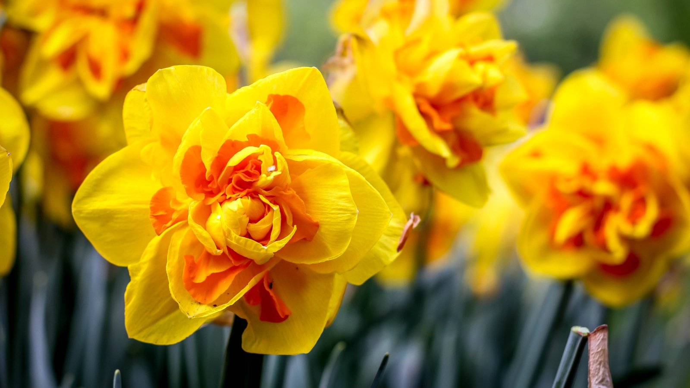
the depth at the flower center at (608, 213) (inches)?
The distance between the lens and the flower center at (608, 213) is 14.6 in.
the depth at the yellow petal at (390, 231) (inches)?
The distance between the lens and the yellow petal at (390, 231) is 10.1 in.
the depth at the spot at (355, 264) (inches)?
The distance between the lens and the spot at (355, 264) is 9.6 in.
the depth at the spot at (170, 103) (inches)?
The distance between the lens and the spot at (170, 103) is 9.5 in.
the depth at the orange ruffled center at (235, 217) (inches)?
The distance between the lens and the orange ruffled center at (235, 217) is 9.0 in.
